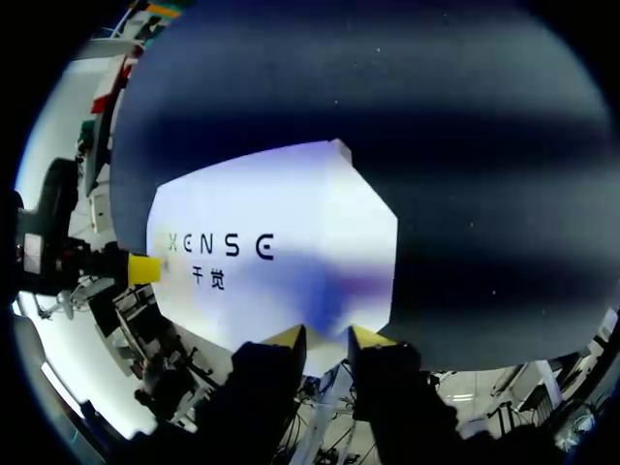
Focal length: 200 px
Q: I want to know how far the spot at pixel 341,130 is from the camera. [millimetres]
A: around 133 millimetres
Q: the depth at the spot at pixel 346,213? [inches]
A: around 4.2 inches
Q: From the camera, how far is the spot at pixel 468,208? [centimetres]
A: around 11.8 centimetres
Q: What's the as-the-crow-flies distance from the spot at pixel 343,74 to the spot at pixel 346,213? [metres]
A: around 0.121 metres
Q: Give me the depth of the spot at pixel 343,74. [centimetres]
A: around 11.6 centimetres
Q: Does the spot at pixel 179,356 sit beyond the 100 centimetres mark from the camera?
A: yes
